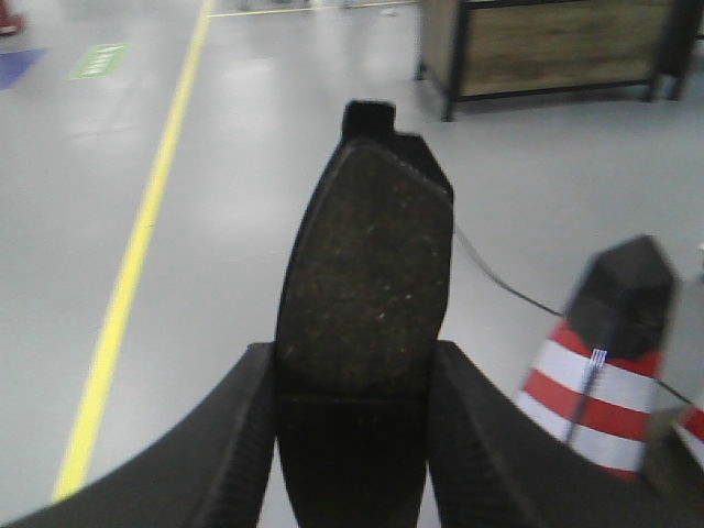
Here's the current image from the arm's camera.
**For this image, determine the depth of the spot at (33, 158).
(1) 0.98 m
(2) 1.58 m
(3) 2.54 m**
(3) 2.54 m

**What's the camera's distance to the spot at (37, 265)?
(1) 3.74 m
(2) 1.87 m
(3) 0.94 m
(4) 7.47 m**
(2) 1.87 m

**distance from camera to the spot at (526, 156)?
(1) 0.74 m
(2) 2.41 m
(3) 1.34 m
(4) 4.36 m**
(2) 2.41 m

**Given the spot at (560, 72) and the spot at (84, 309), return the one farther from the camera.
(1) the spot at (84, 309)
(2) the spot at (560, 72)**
(2) the spot at (560, 72)

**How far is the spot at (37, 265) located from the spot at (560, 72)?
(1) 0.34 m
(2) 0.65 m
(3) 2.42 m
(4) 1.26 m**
(3) 2.42 m

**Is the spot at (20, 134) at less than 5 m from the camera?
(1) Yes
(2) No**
(1) Yes

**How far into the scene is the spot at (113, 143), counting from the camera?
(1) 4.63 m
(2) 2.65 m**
(2) 2.65 m

